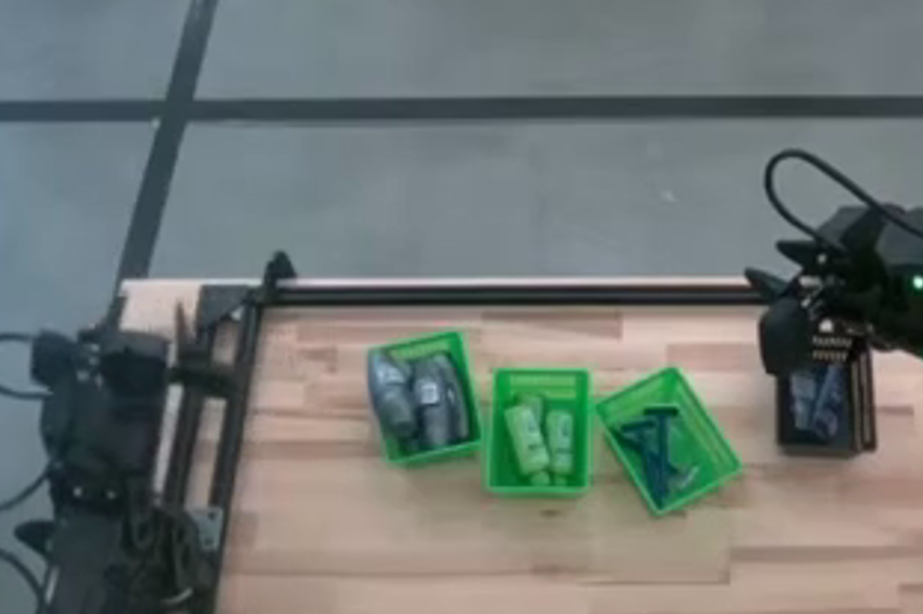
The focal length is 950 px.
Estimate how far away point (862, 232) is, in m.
0.75
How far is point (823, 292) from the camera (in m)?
0.81
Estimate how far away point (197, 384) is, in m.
0.95
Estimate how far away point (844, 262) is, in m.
0.74
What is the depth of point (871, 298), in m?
0.77
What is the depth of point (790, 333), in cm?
77.5
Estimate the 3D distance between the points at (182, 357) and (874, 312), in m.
0.67
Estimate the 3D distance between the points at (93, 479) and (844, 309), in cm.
67.8
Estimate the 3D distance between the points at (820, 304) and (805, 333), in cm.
3.7
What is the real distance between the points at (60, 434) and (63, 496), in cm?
9.0
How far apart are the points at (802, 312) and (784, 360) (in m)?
0.04
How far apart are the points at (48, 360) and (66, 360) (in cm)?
1.6
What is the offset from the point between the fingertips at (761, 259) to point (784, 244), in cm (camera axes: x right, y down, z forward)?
2.1, -1.3, -0.3
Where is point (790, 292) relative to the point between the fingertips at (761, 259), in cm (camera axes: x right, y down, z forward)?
1.2, 4.0, -7.0
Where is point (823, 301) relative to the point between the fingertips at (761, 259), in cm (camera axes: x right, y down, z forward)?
4.0, 4.7, -6.7
